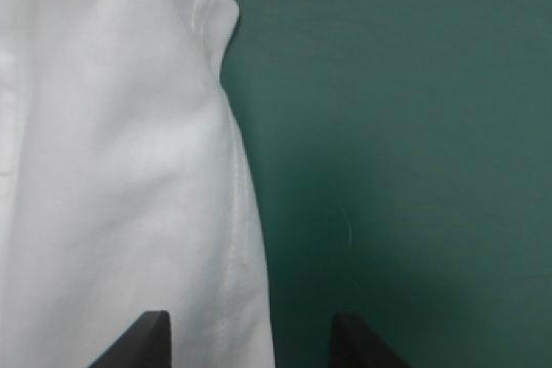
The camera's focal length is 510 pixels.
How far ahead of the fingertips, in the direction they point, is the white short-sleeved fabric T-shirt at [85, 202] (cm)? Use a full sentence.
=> Counting only the direction the gripper points, the white short-sleeved fabric T-shirt at [85, 202] is ahead of the jaw tips by 5 cm.
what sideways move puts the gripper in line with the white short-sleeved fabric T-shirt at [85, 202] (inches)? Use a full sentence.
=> With respect to the gripper tips, the lateral displacement of the white short-sleeved fabric T-shirt at [85, 202] is 2 in to the left.
